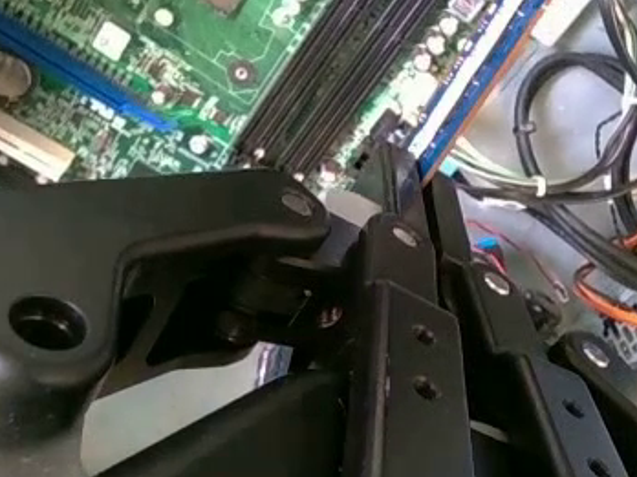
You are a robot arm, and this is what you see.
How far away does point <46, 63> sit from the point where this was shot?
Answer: 12.2 inches.
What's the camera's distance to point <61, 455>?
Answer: 2.9 inches.
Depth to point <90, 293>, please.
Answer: 3.1 inches.
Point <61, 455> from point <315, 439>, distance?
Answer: 1.0 inches.
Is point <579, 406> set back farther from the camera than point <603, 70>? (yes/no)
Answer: No.
